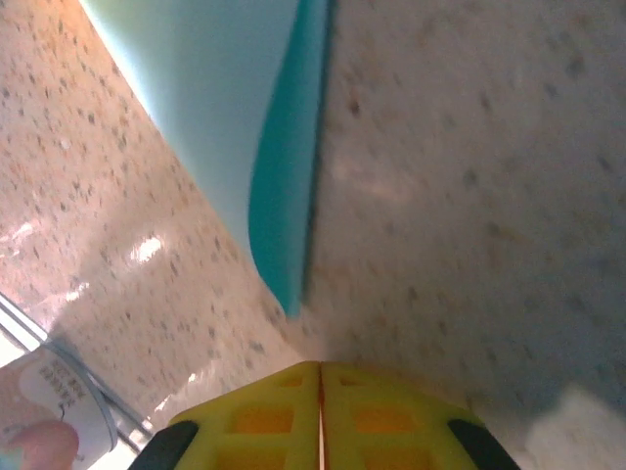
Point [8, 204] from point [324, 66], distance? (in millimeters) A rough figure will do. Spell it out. One hundred sixty-six millimetres
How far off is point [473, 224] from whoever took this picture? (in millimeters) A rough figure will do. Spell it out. Sixty-two millimetres
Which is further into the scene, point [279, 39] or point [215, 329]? Point [215, 329]
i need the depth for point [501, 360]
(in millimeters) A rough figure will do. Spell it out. Sixty-nine millimetres
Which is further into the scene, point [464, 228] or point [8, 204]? Point [8, 204]
